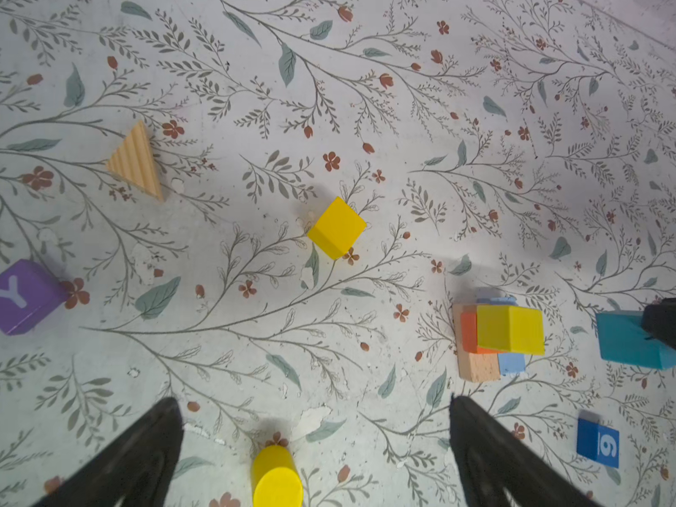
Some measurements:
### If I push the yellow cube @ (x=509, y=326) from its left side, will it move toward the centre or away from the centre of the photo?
away from the centre

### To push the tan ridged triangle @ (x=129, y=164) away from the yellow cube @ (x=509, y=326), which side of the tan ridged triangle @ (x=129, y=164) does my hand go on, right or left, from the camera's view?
right

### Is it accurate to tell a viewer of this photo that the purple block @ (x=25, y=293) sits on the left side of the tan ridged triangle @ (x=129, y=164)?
yes

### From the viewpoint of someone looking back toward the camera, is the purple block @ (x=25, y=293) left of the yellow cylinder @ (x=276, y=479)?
no

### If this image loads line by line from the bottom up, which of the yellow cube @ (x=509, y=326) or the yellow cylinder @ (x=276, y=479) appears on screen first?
the yellow cylinder

